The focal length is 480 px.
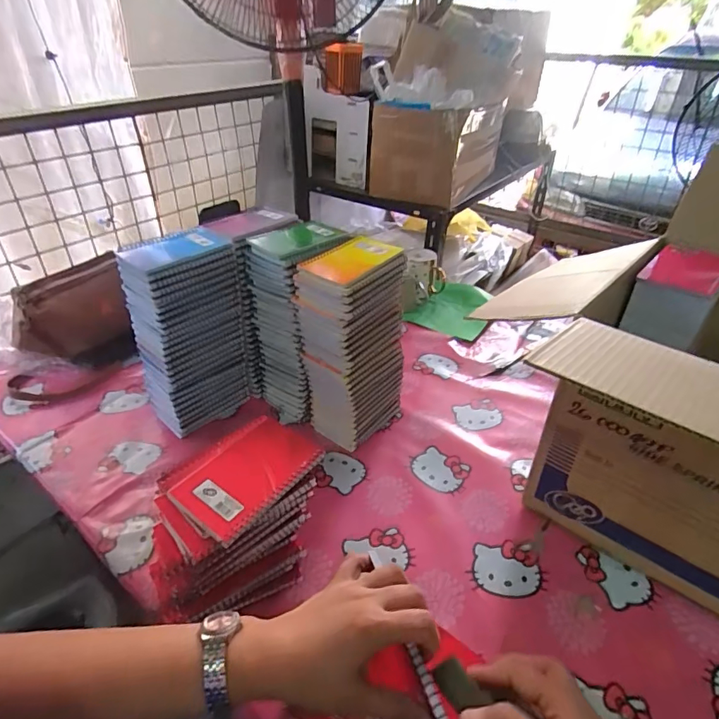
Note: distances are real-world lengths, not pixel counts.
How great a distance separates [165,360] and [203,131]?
0.725 meters

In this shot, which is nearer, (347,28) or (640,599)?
(640,599)

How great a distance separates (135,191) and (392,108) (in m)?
0.605

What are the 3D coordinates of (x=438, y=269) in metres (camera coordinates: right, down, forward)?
(0.184, -0.208, 1.108)

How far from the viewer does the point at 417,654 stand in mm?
336

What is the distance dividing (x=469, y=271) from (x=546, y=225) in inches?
24.67

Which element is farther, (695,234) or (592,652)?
(695,234)

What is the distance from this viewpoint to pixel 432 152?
1.075 m

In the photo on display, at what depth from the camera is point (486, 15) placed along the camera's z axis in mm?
1198

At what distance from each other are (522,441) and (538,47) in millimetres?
1275

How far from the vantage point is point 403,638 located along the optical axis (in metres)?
0.329

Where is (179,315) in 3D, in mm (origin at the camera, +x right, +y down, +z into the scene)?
(-249, -61, 662)

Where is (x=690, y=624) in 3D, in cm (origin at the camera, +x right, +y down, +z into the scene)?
(36.3, 29.1, 52.5)

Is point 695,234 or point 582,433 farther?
point 695,234

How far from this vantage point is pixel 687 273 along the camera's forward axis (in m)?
0.591

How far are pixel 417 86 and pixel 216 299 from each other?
2.277 ft

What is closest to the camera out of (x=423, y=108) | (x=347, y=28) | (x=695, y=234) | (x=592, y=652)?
(x=592, y=652)

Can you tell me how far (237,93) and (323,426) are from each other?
3.006 ft

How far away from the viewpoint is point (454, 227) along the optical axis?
1.530 metres

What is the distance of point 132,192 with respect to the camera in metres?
1.070

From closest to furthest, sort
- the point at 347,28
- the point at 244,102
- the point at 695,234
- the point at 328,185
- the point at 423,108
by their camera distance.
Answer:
1. the point at 695,234
2. the point at 347,28
3. the point at 423,108
4. the point at 244,102
5. the point at 328,185

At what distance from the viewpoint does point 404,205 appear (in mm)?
1179

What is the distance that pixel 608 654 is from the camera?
499 millimetres
